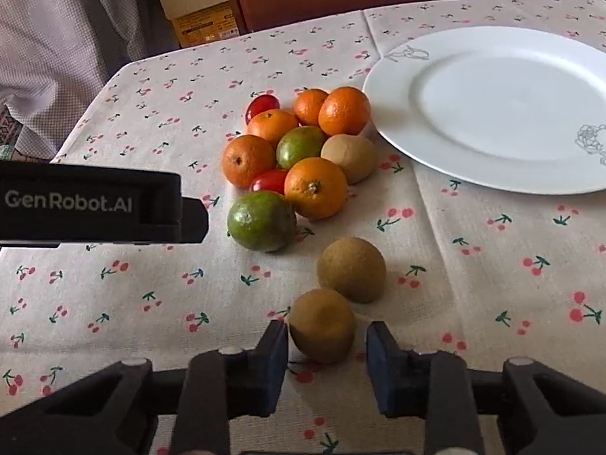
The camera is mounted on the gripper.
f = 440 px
Pulling the white plate near (504, 107) to centre it in the picture: is the leading edge its right or left side?

left

To slide the white plate near (504, 107) to the horizontal centre of the photo, which way should it move, left or right?

left

